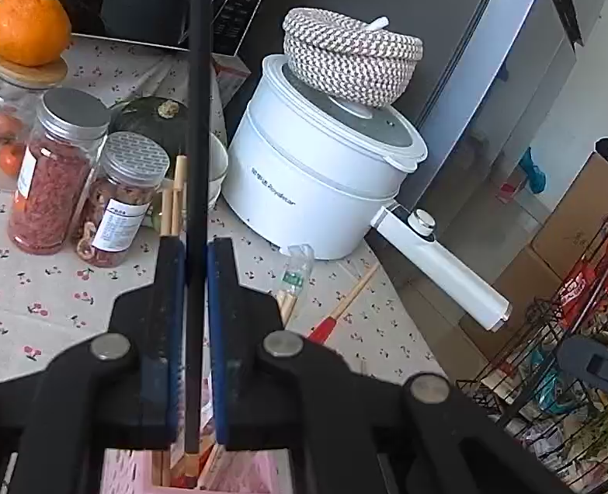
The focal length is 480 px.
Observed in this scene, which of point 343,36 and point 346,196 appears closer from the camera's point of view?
point 343,36

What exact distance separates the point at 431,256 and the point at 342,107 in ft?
0.678

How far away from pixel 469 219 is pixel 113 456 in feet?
3.918

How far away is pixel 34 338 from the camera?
0.326 meters

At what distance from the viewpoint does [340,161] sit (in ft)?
1.651

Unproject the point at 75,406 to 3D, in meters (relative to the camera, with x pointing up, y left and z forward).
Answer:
(-0.027, 0.034, 0.067)

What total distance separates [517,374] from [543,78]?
0.634 meters

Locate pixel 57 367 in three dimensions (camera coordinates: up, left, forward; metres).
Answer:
(-0.023, 0.041, 0.074)

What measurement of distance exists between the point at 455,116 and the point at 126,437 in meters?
0.695

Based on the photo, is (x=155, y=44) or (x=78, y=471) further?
(x=155, y=44)

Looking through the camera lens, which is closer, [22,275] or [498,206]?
[22,275]

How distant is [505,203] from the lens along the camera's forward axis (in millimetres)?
2573

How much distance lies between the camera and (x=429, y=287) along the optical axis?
1387 millimetres

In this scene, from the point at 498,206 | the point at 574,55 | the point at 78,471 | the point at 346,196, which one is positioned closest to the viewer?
the point at 78,471

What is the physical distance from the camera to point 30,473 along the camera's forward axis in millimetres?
53

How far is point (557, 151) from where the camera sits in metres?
2.556

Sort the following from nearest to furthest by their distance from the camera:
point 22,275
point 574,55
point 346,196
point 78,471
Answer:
point 78,471 → point 22,275 → point 346,196 → point 574,55

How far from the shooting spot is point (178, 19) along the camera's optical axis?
563 millimetres

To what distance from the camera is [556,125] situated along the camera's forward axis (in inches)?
99.78

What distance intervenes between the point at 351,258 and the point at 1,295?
1.486 ft

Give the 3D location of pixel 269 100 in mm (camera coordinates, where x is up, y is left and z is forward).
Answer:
(163, 36, 517)

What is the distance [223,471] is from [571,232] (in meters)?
1.114

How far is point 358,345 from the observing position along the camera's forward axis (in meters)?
0.537
